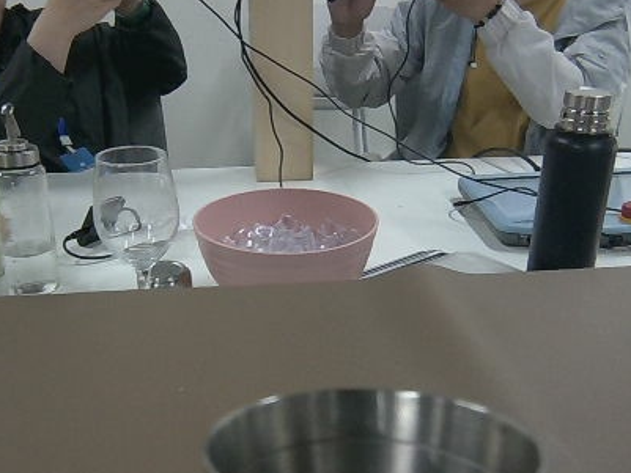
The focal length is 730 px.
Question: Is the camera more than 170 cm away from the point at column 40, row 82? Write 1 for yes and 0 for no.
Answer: 0

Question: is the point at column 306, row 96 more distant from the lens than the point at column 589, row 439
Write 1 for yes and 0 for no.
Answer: 1

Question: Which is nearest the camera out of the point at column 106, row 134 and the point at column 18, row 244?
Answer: point at column 18, row 244

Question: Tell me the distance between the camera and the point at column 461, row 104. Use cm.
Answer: 153.7

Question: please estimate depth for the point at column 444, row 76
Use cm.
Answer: 152.7

